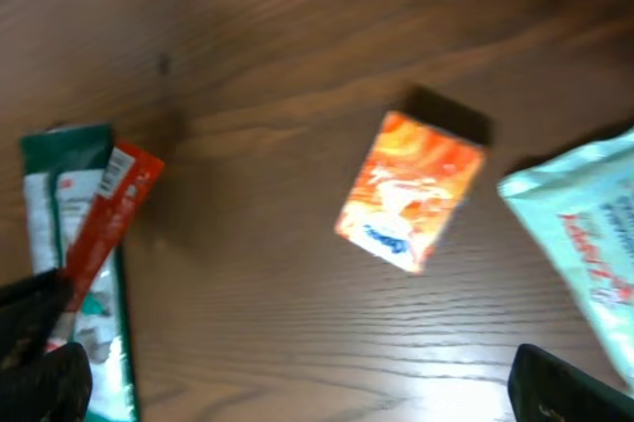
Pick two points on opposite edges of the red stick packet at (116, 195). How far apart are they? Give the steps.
Actual span ≈ 9.6 cm
Opposite edges: (69, 276), (143, 150)
Apparent span = √((143 − 69)² + (276 − 150)²) = 146 px
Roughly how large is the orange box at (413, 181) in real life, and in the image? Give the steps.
Actual span ≈ 7.2 cm
Opposite edges: (380, 255), (438, 129)
Apparent span = √((438 − 380)² + (255 − 129)²) = 139 px
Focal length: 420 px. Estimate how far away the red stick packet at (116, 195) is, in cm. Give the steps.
Distance = focal length × actual span / apparent span = 420 × 9.6 / 146 = 27.6 cm
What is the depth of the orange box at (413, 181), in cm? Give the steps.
Distance = focal length × actual span / apparent span = 420 × 7.2 / 139 = 21.8 cm
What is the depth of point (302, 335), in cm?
29.6
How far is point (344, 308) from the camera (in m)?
0.276
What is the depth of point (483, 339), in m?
0.235
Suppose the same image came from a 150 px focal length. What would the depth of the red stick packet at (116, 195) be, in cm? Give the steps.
Distance = focal length × actual span / apparent span = 150 × 9.6 / 146 = 9.9 cm
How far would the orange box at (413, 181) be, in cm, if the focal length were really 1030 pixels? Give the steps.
Distance = focal length × actual span / apparent span = 1030 × 7.2 / 139 = 53.4 cm
